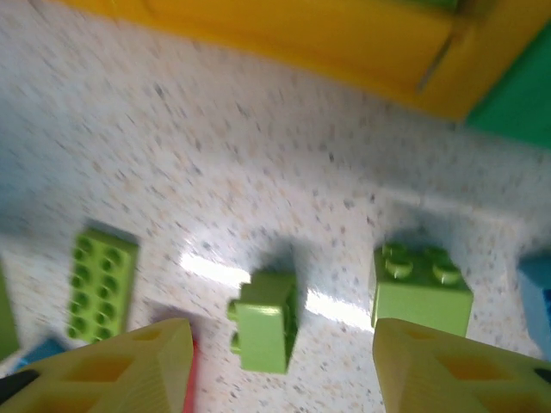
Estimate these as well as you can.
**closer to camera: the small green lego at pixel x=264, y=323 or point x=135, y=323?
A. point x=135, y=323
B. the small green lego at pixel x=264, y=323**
B

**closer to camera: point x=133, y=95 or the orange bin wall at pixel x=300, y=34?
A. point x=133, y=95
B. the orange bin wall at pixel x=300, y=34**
B

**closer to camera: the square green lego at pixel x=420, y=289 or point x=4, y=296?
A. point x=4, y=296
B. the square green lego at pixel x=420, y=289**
B

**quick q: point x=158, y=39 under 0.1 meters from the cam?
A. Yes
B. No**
B

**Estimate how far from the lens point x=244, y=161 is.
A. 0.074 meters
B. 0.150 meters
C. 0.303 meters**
B

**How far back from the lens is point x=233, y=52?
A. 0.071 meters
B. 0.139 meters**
B

